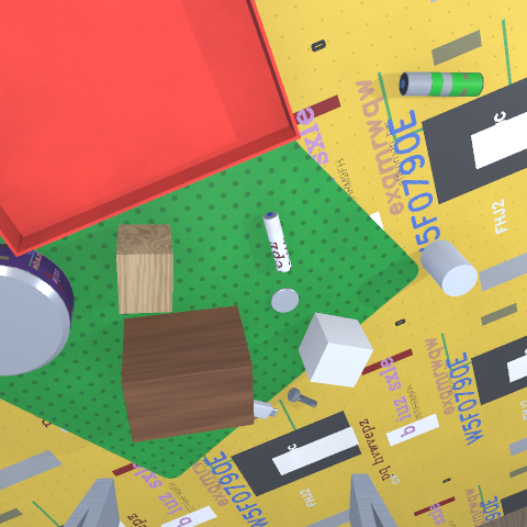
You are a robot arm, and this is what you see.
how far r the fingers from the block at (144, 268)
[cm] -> 21.0 centimetres.
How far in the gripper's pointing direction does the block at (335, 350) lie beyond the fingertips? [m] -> 0.239 metres.
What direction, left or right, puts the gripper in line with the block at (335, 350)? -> Right.
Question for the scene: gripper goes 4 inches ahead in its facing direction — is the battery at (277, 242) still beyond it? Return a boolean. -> True
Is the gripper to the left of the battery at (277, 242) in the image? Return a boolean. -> True
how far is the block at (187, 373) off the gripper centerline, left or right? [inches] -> 1.6 inches left.
